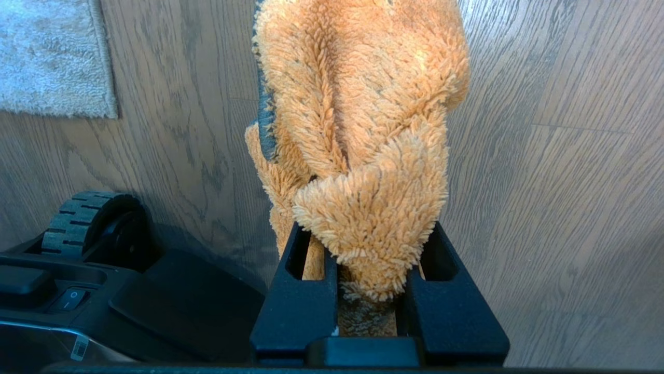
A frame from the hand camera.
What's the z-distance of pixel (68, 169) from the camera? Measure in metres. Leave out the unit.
0.494
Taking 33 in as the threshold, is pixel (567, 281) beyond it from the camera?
no
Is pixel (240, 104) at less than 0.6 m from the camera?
yes
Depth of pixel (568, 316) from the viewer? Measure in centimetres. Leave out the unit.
55.5
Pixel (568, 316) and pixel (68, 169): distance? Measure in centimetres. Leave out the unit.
84.7
